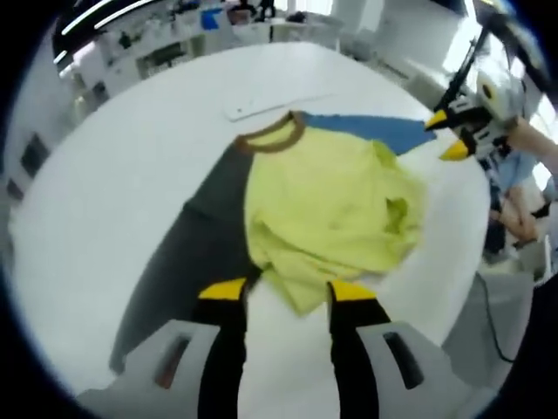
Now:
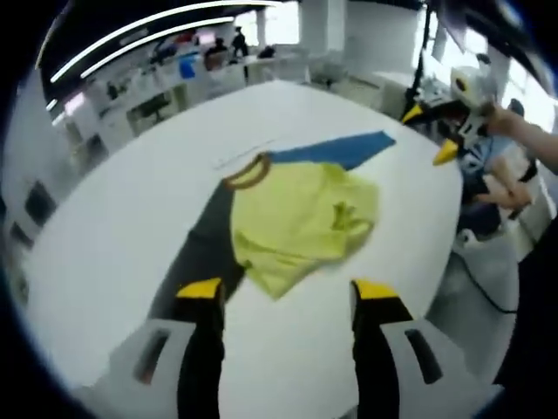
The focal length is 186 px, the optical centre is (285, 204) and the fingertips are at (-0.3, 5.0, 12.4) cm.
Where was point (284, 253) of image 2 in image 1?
[317, 255]
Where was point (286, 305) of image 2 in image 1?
[315, 325]
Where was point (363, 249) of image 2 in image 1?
[406, 262]
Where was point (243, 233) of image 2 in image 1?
[263, 218]
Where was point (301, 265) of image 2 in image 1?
[339, 275]
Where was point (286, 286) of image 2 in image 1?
[316, 300]
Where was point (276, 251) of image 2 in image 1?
[307, 251]
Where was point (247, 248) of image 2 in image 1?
[266, 240]
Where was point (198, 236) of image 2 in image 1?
[199, 213]
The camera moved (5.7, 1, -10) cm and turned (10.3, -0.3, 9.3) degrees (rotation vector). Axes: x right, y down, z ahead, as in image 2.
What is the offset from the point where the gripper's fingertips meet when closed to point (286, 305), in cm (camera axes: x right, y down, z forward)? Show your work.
Same point in image 1: (315, 325)
Lens distortion: too large to triangulate
Estimated depth ≈ 25.7 cm
Right of the camera ≈ 0.1 cm
Down from the camera ≈ 15.7 cm
From the fingertips = (right, down, depth) − fingertips = (0.1, 15.7, 25.7) − (-0.3, 5.0, 12.4) = (0.4, 10.7, 13.3) cm
Between the fingers? no
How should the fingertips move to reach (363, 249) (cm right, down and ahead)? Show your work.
Same point in image 1: (406, 262)
Lens distortion: too large to triangulate
Estimated depth ≈ 31.4 cm
Right of the camera ≈ 14.3 cm
Down from the camera ≈ 8.2 cm
From the fingertips = (right, down, depth) − fingertips = (14.3, 8.2, 31.4) − (-0.3, 5.0, 12.4) = (14.6, 3.2, 19.0) cm
Between the fingers? no
